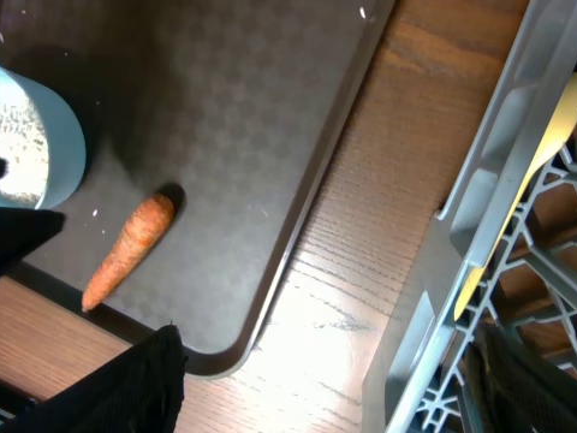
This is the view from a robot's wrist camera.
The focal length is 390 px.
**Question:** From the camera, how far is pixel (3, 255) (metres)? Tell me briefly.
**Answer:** The distance between the lens and pixel (3, 255) is 0.240 m.

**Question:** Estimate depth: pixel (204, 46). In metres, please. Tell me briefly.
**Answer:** The image puts pixel (204, 46) at a depth of 0.278 m.

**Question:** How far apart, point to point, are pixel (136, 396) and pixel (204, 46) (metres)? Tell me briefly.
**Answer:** The distance of pixel (136, 396) from pixel (204, 46) is about 0.255 m.

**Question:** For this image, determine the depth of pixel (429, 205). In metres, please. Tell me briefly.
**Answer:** Pixel (429, 205) appears at a camera distance of 0.256 m.

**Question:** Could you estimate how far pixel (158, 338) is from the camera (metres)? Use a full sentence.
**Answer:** The estimated depth of pixel (158, 338) from the camera is 0.088 m.

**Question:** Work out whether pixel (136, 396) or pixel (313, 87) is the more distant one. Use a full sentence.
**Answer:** Ranking pixel (136, 396) and pixel (313, 87) by depth, the farther comes out as pixel (313, 87).

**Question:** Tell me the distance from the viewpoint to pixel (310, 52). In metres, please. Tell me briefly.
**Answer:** The camera's distance to pixel (310, 52) comes out to 0.258 m.

